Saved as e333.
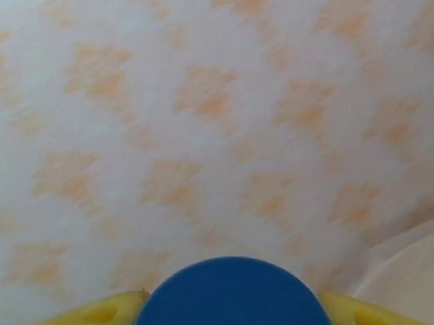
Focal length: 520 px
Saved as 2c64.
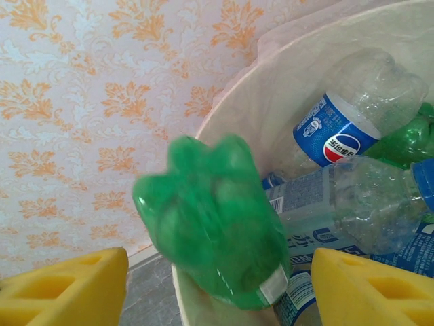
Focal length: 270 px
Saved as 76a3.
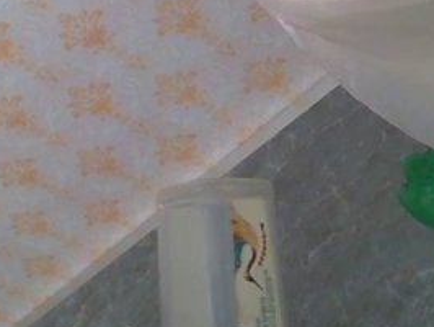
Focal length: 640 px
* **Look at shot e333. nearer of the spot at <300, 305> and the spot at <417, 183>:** The spot at <300, 305>
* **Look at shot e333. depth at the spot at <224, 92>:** 18.0 in
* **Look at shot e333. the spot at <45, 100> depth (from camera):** 17.0 in
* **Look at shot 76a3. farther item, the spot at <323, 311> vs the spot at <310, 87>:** The spot at <310, 87>
